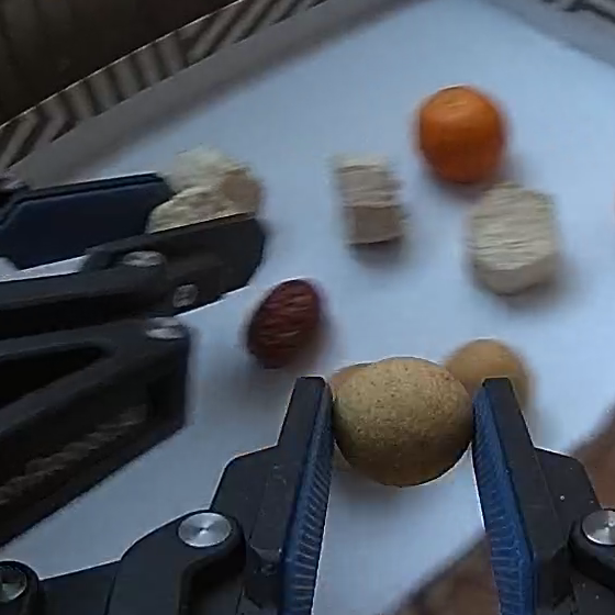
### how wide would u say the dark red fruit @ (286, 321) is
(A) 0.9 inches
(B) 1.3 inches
A

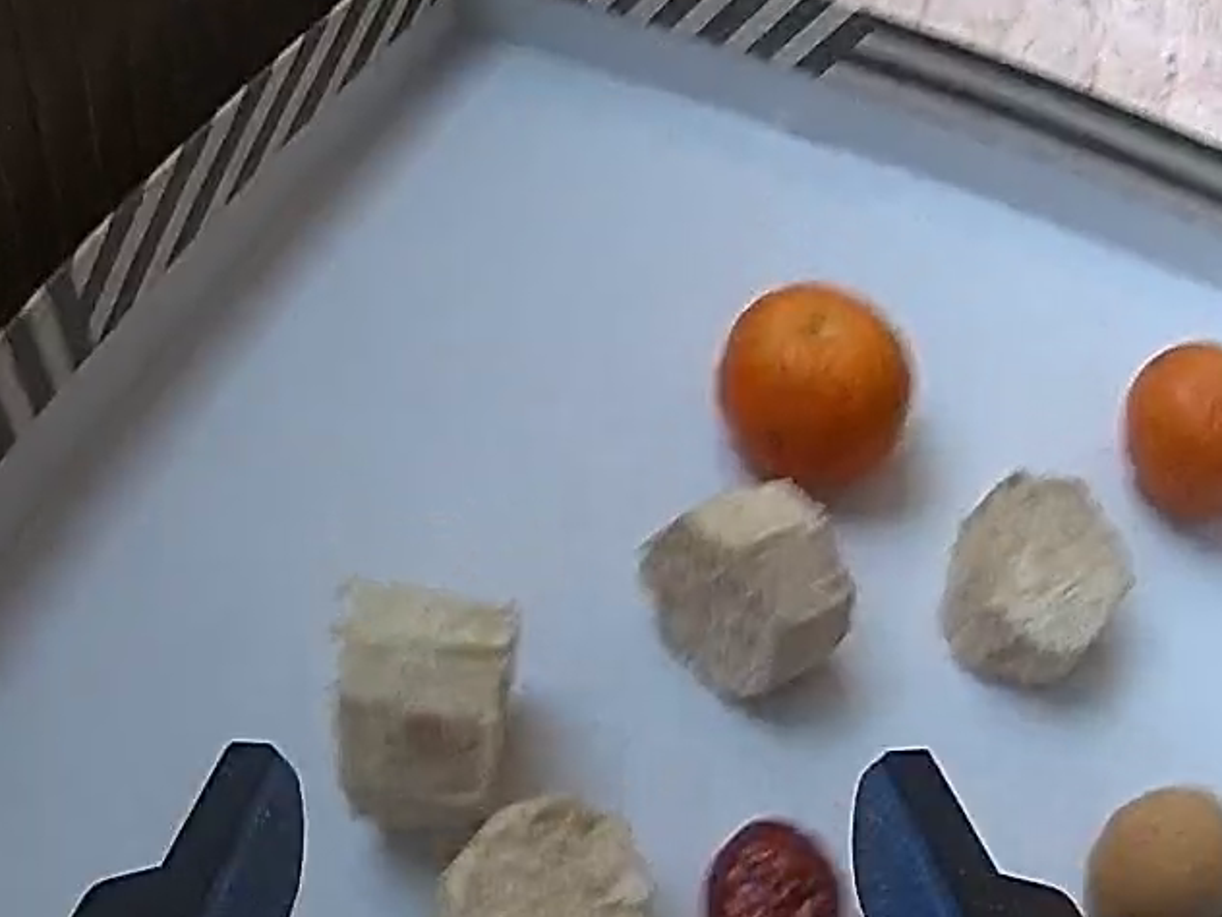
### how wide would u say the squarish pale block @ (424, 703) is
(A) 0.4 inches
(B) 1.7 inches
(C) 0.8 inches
C

